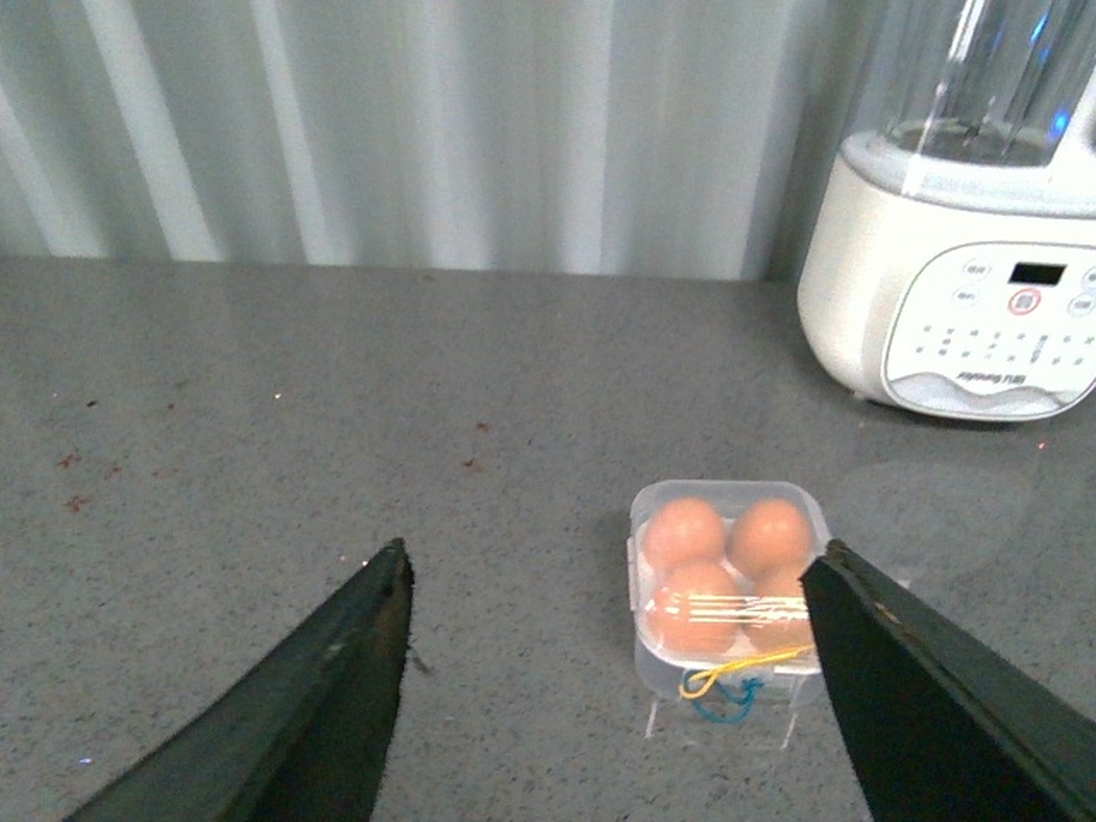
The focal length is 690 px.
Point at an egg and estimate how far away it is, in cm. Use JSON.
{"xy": [771, 535], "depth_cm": 34.5}
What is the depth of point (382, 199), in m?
0.717
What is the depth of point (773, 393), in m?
0.561
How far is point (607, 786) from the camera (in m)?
0.296
